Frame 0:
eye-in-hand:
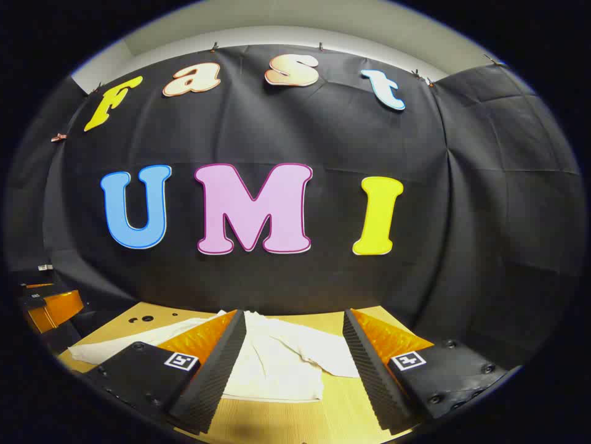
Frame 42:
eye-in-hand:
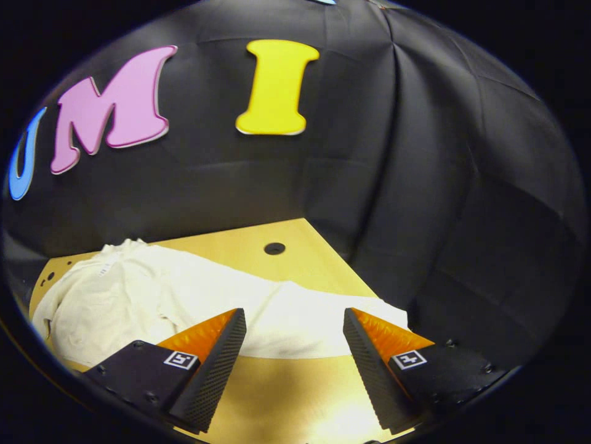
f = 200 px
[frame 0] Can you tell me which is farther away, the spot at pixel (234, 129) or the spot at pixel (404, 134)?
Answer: That would be the spot at pixel (404, 134).
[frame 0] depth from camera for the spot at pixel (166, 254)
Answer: Looks like 21.7in.
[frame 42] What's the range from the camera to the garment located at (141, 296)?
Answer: The depth is 10.6in.
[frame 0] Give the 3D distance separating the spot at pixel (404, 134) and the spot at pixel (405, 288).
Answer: I get 29.2in.
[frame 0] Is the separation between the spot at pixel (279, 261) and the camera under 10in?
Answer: No
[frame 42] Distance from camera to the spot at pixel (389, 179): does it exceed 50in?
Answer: No
